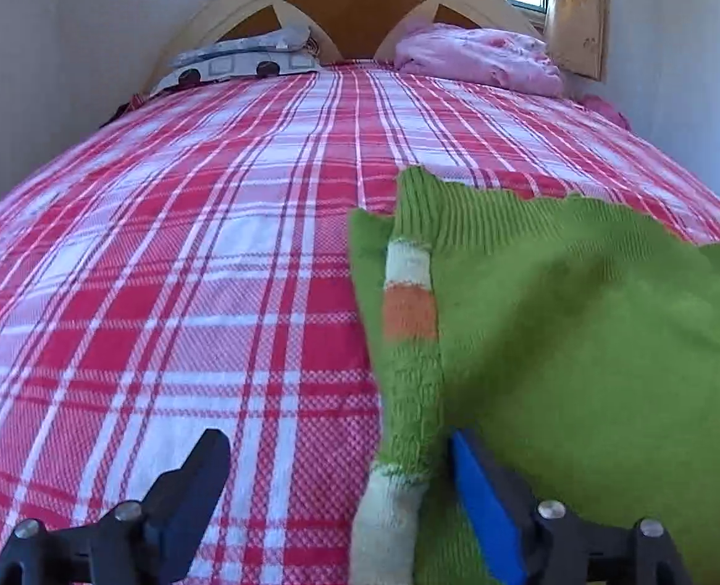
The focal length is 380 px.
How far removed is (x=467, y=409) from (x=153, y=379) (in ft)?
0.453

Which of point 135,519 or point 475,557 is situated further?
point 475,557

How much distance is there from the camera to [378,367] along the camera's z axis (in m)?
0.147

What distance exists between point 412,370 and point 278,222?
0.554ft

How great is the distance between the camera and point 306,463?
0.419 ft

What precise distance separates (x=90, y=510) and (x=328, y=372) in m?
0.120

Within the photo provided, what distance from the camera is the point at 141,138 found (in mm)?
555

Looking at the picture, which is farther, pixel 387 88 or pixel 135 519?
pixel 387 88

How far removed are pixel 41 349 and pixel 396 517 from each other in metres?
0.217

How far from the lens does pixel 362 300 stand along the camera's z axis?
0.601 feet

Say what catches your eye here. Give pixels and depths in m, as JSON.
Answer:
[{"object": "sweater", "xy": [593, 360], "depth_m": 0.145}]

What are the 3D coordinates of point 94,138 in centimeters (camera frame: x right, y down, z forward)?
(-58.2, -37.1, 64.6)

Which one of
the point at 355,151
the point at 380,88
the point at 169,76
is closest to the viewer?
the point at 355,151

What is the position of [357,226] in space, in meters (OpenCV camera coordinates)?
(-0.001, -0.038, 0.217)

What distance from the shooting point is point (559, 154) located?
1.475 feet

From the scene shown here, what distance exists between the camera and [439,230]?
20.9cm

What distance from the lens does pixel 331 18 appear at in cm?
124.6

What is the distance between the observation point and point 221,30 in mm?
1242
